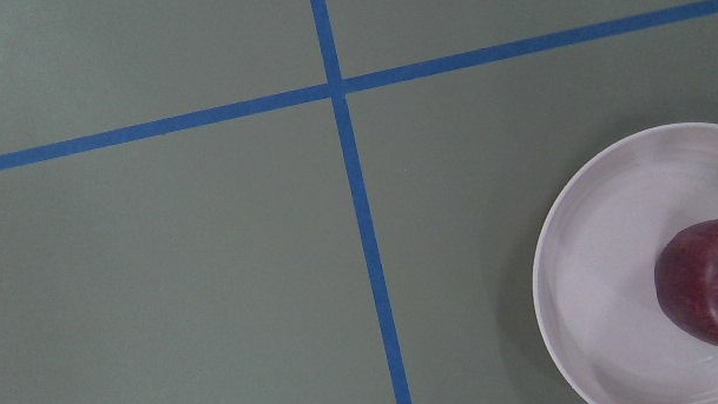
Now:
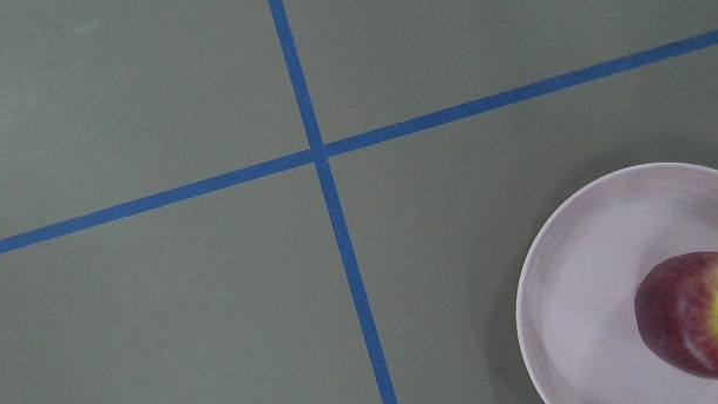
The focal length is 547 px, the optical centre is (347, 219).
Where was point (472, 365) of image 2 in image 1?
[480, 321]
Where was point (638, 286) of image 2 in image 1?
[661, 250]
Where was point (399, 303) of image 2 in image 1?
[410, 252]
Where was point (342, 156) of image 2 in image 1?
[360, 93]
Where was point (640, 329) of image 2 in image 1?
[659, 294]
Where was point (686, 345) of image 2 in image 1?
[710, 313]
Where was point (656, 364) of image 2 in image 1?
[669, 332]
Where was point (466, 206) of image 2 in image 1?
[488, 156]
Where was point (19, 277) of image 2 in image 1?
[9, 199]
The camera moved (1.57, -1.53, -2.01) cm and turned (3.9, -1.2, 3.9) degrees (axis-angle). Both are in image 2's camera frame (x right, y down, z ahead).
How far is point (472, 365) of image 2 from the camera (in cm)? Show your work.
In image 1: (480, 321)
Lens distortion: small
Corrected for the turn = (480, 321) rotated by (-3.9, 1.2, -3.9) degrees = (502, 351)
Parallax in x = 502 - 472 = 30 px
Pixels from centre = 502 - 347 = 155 px
Depth = (focal length * move right - pixels from centre * move ahead) / parallax = (547 * 1.57 - 155 * (-2.01)) / 30 = (858.79 - (-311.55)) / 30 = 1170.34 / 30 = 39.0 cm
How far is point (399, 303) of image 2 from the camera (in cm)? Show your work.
In image 1: (410, 252)
Lens distortion: small
Corrected for the turn = (410, 252) rotated by (-3.9, 1.2, -3.9) degrees = (425, 285)
Parallax in x = 425 - 399 = 26 px
Pixels from centre = 425 - 347 = 78 px
Depth = (focal length * move right - pixels from centre * move ahead) / parallax = (547 * 1.57 - 78 * (-2.01)) / 26 = (858.79 - (-156.78)) / 26 = 1015.57 / 26 = 39.1 cm
